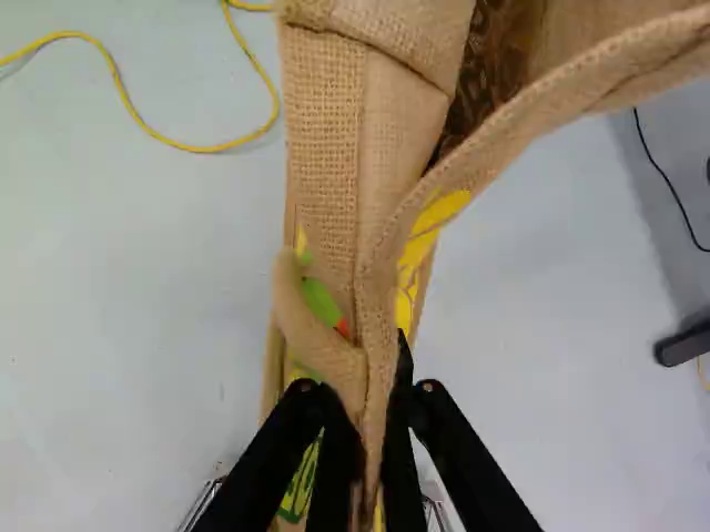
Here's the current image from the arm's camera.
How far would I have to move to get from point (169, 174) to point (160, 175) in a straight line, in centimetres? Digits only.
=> 2.2
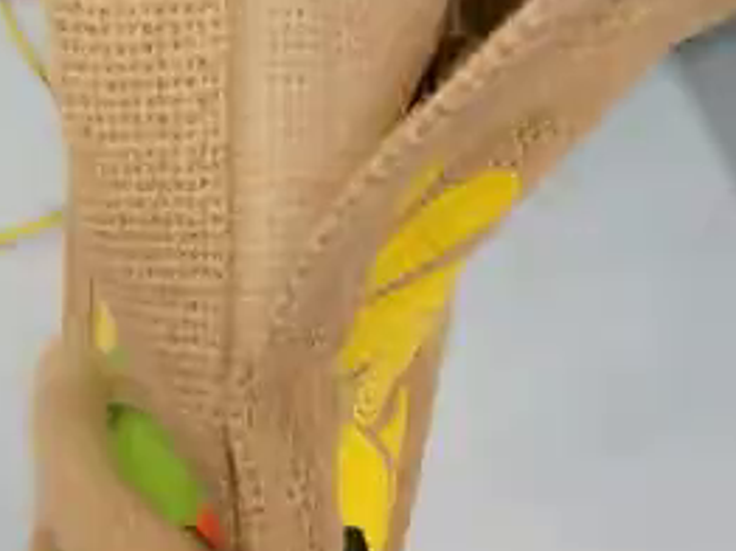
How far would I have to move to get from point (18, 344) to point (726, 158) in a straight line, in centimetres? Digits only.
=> 98.7
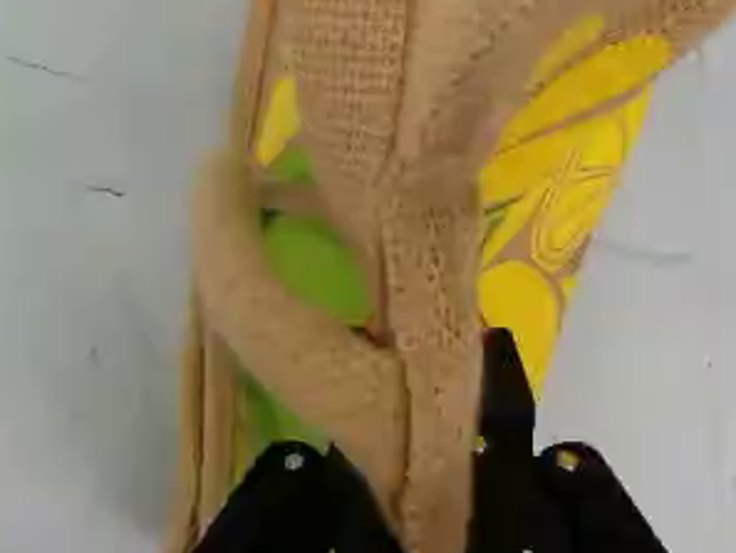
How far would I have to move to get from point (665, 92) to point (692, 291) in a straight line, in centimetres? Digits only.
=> 13.2
